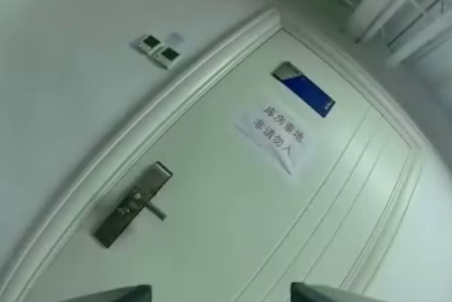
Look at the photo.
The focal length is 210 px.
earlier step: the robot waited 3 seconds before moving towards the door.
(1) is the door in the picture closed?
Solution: yes, the door is shut.
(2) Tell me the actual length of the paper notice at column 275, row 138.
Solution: 28cm.
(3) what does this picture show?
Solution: it shows a tilted view of a pale door with a dark handle, a blue sign and a paper notice with chinese writing on it.
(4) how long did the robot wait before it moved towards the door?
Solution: 3 seconds
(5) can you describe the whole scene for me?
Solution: a closed, light-coloured door with a moulded frame is seen at a steep tilt, with a dark lock plate and handle on one side. a blue sign and a white sheet with chinese characters are on the door, and two small devices are mounted on the wall next to it. some pipes show in the upper corner, and dark gripper tips poke in at the bottom edge.
